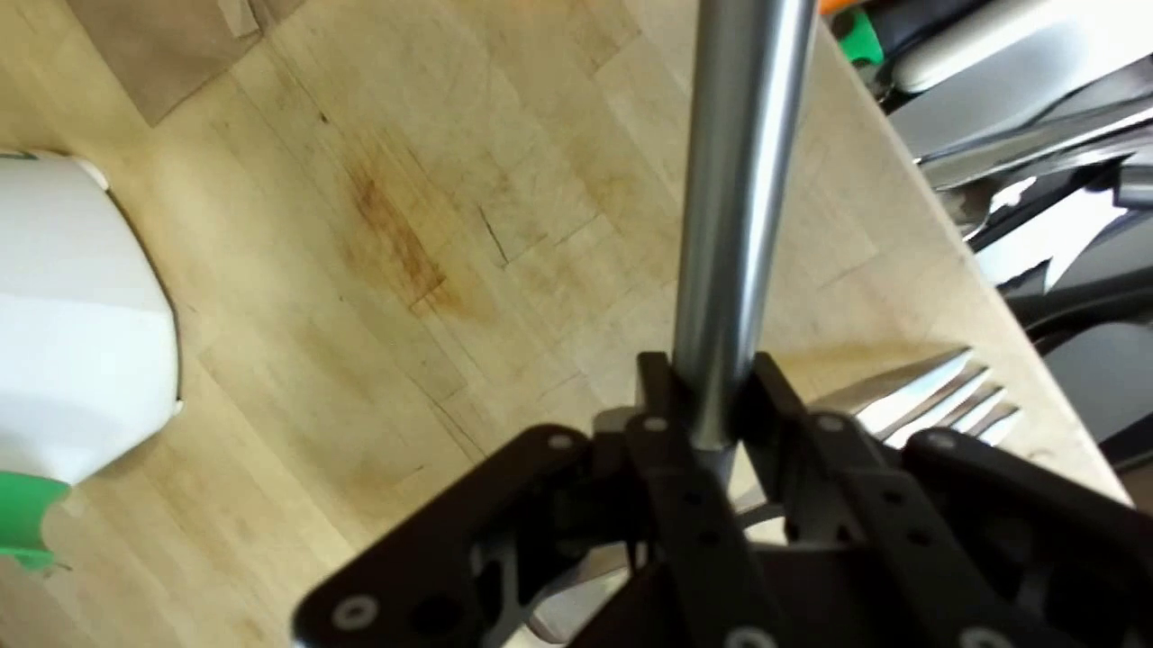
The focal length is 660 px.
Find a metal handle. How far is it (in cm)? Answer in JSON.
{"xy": [754, 32], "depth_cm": 10.4}
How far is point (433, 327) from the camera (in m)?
0.280
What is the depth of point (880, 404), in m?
0.227
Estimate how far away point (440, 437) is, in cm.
29.8
